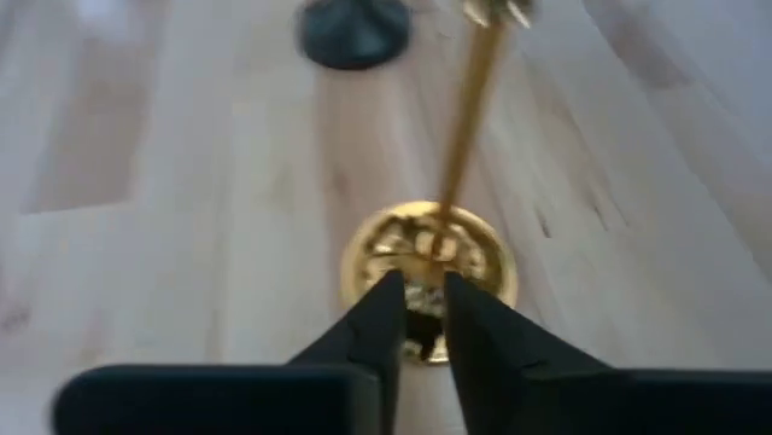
Is the end effector offset to the left relative to the black holder @ (355, 30)?
A: Yes
B: No
B
In the image, should the tall gold holder @ (422, 237) move up or down to reach the black holder @ (355, 30)?
A: down
B: up
B
Will the fingertips go beyond the black holder @ (355, 30) if the gripper is pushed forward 11 cm?
A: No
B: Yes
A
